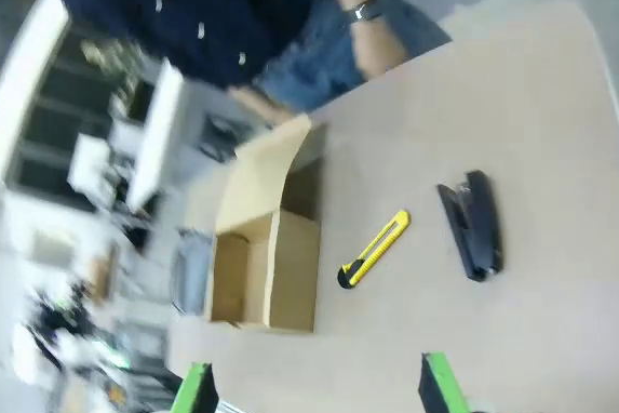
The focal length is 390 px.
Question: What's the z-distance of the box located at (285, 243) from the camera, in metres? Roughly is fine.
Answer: 0.60 m.

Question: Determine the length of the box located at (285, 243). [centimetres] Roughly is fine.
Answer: 38 cm.

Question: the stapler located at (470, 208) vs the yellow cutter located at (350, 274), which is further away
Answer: The yellow cutter.

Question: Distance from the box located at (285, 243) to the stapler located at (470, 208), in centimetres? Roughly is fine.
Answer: 29 cm.

